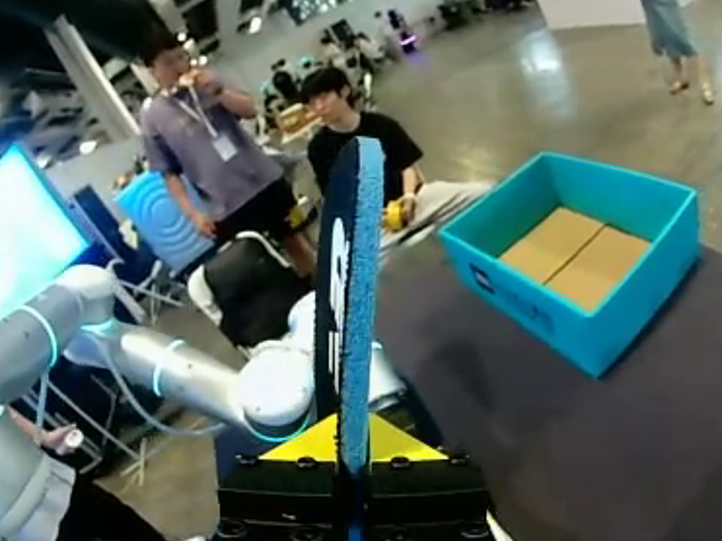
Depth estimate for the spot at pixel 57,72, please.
About 4.79 m.
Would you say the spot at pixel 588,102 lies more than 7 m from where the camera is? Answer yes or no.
No.
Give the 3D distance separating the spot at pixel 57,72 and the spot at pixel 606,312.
About 7.62 m.
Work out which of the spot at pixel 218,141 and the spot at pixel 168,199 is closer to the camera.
The spot at pixel 218,141.
